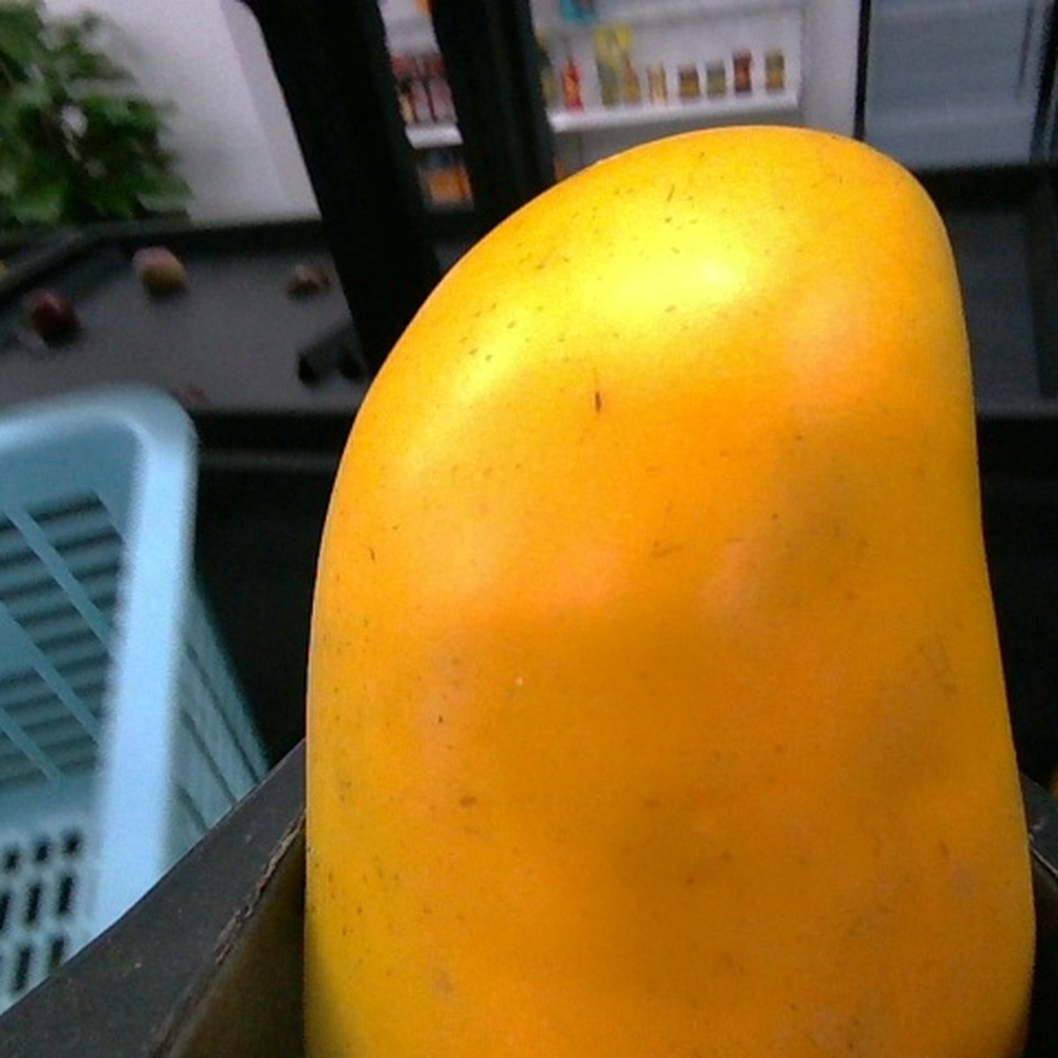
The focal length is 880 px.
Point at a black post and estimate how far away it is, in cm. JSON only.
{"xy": [333, 93], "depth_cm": 72.9}
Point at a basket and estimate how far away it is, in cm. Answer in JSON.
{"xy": [60, 737], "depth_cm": 38.5}
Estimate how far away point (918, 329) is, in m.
0.07
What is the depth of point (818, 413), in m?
0.06
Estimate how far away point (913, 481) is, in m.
0.06
